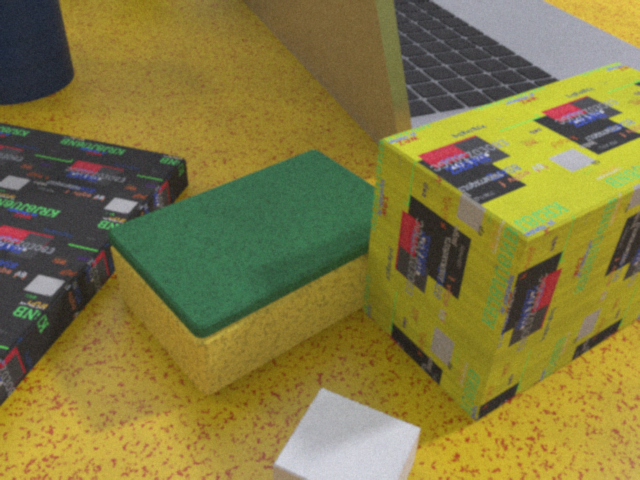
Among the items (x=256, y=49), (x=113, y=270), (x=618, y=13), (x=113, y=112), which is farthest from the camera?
(x=618, y=13)

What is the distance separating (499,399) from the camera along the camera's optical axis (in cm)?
21.8

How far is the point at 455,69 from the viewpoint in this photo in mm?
413

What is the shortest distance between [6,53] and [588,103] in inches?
12.17

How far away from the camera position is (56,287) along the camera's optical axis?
240 mm

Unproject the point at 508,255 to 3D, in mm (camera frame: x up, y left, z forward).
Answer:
(-4, -51, 177)

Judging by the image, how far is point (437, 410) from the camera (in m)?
0.221

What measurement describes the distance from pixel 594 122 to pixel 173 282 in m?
0.152

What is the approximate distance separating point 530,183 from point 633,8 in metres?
0.459

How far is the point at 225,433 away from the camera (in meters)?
0.211

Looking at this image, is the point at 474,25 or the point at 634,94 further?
the point at 474,25

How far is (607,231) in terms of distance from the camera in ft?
0.641

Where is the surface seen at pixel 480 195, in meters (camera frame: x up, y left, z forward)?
(0.013, -0.045, 0.185)

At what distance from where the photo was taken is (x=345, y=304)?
247 mm

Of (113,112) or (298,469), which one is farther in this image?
(113,112)

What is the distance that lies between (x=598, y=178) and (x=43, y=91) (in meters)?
0.326

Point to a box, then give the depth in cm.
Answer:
[510, 235], 17.4 cm

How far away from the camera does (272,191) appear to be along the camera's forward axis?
0.854ft
